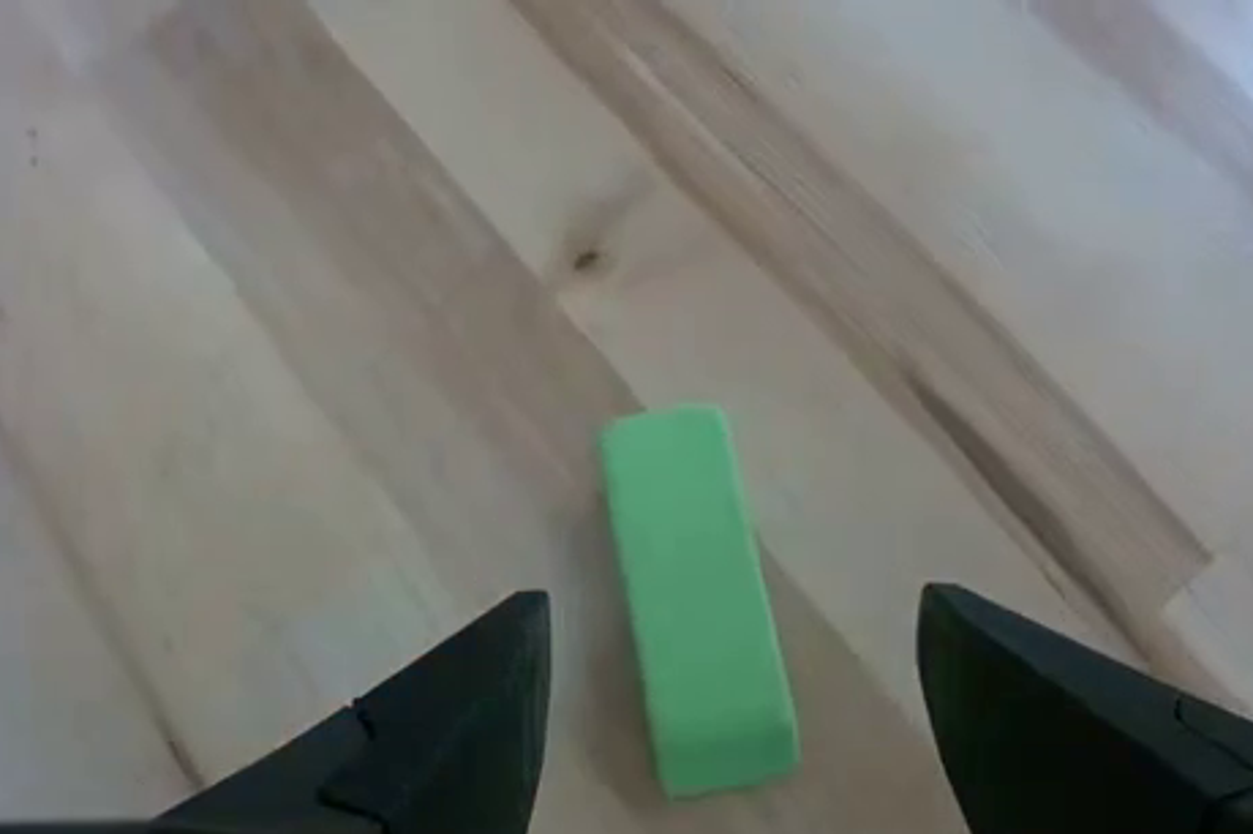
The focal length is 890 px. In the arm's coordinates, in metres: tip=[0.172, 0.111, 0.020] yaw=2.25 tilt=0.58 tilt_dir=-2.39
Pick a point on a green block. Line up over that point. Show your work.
Green block: at (695, 600)
Where the gripper would land: (742, 646)
Offset right in the image ≈ -0.008 m
Offset up in the image ≈ 0.008 m
Image right, in the arm's axes = (cos(yaw), sin(yaw)) = (cos(2.25), sin(2.25)) = (-0.628, 0.778)
Image up, in the arm's axes = (-sin(yaw), cos(yaw)) = (-0.778, -0.628)
Move = offset right * image right + offset up * image up = -0.008 * (-0.628, 0.778) + 0.008 * (-0.778, -0.628) = (-0.001, -0.011) m
New position = tip + move = (0.172, 0.111) + (-0.001, -0.011) = (0.171, 0.100) m
Distance to move = sqrt((-0.001)^2 + (-0.011)^2) = 0.011 m
Already lined up (within 0.02 m)? 0.011 < 0.02, so yes
